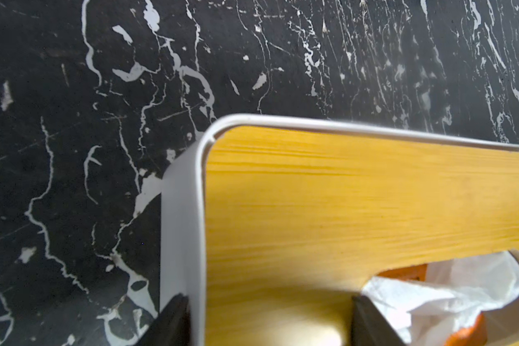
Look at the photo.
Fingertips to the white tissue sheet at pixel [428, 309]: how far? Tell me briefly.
0.06 m from the fingertips.

